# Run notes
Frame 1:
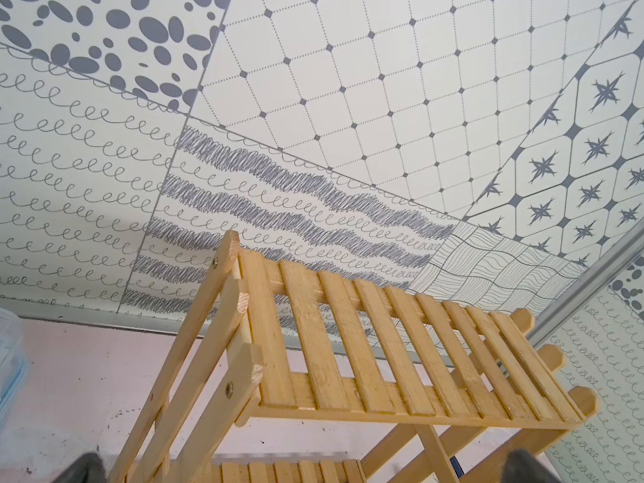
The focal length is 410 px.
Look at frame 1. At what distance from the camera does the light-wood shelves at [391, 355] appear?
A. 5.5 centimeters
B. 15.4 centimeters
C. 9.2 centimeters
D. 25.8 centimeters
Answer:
D
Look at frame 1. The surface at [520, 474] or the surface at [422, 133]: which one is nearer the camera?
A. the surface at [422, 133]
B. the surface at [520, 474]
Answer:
B
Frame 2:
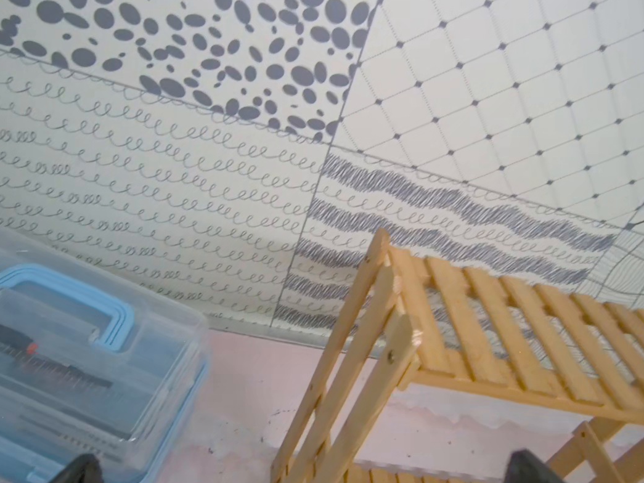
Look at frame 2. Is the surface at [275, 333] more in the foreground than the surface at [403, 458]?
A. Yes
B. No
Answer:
B
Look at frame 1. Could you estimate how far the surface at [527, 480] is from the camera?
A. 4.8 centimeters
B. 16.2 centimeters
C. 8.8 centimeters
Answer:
C
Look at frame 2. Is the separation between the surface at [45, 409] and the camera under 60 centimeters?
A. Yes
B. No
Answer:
A
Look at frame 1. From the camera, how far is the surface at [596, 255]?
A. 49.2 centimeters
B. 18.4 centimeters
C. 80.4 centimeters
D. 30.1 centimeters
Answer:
C
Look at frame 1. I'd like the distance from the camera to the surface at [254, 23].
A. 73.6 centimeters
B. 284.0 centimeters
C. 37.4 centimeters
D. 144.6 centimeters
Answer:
C
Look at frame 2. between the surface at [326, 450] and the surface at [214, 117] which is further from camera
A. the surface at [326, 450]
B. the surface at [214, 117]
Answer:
B
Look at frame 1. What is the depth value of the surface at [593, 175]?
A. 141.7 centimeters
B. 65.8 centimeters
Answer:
B
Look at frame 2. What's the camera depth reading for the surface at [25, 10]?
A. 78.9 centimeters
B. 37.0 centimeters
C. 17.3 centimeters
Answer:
B
